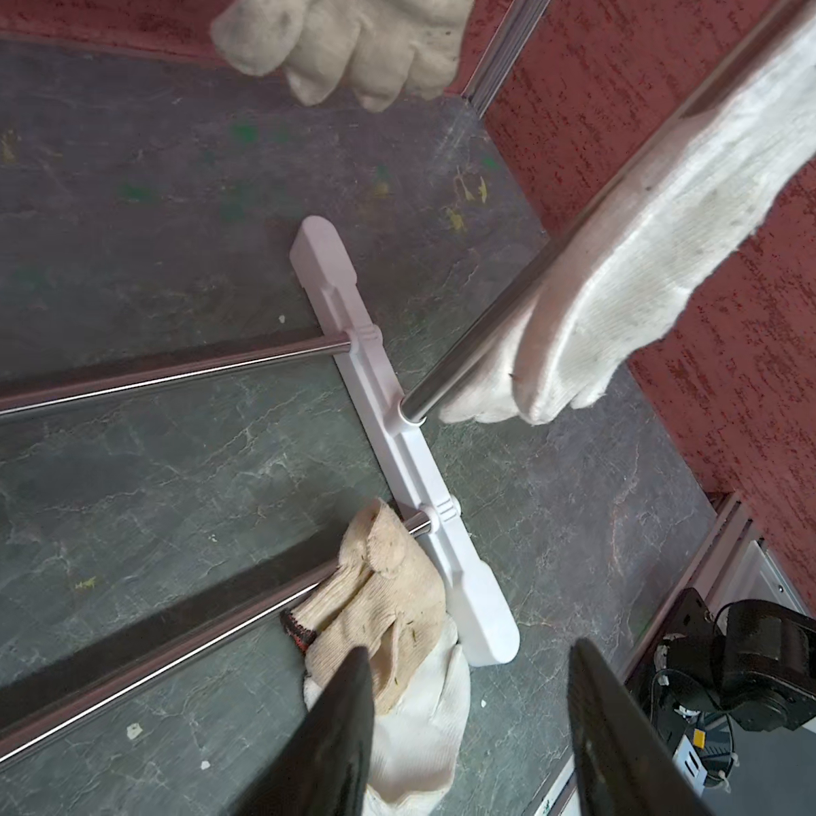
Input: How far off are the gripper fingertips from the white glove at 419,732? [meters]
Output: Approximately 0.294 meters.
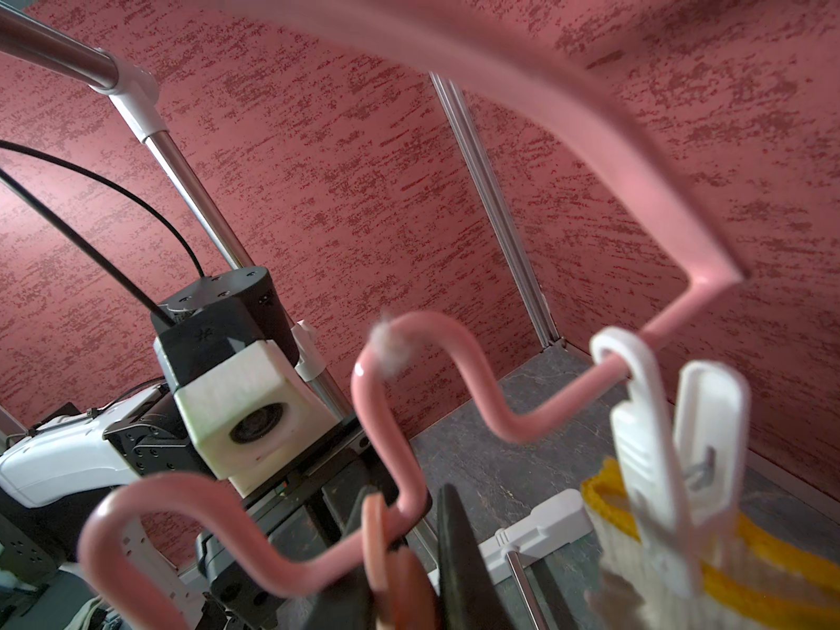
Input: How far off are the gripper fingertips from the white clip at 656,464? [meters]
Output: Approximately 0.059 meters.
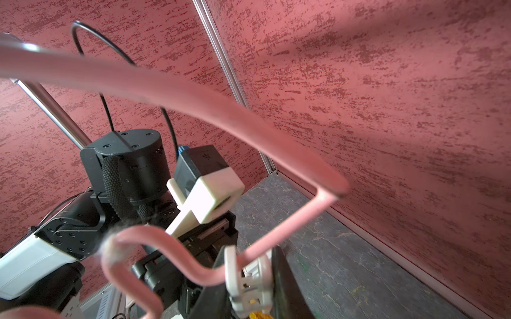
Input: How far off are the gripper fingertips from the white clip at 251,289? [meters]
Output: Approximately 0.016 meters.
